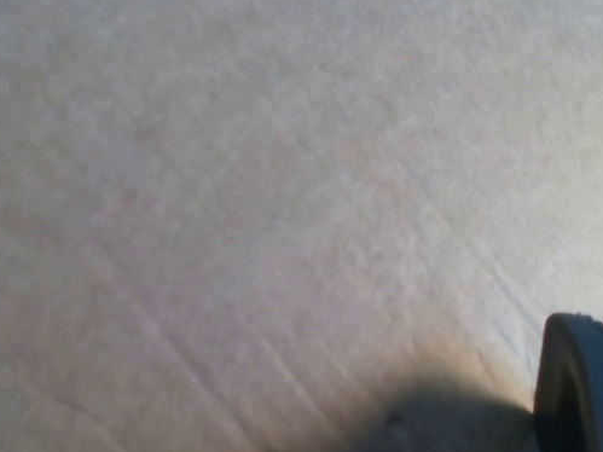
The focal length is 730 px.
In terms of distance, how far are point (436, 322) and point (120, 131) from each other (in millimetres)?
58

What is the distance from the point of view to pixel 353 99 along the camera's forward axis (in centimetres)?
13.2

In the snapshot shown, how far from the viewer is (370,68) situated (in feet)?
0.45

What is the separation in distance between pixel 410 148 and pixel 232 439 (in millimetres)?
64

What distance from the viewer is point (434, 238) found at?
0.13 m

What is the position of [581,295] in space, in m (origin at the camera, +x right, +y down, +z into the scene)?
(0.053, 0.013, 0.138)

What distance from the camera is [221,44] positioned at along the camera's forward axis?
12.3cm

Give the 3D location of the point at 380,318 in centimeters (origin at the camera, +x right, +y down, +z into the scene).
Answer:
(1.2, 1.4, 11.5)

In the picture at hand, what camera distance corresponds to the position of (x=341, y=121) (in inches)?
5.07

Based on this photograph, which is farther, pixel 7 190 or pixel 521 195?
pixel 521 195

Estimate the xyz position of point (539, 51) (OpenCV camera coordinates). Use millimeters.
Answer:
(54, -40, 167)

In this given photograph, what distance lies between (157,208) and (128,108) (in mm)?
17

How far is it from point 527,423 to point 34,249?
80mm

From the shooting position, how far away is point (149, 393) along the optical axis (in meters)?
0.09

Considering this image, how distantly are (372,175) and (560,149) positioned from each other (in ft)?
0.17

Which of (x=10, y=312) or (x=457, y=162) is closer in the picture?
(x=10, y=312)

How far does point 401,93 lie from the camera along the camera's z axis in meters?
0.14

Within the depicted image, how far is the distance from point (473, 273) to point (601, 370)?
0.04 metres

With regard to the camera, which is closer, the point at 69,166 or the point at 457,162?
the point at 69,166

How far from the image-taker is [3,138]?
99mm

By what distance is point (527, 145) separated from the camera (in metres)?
0.15
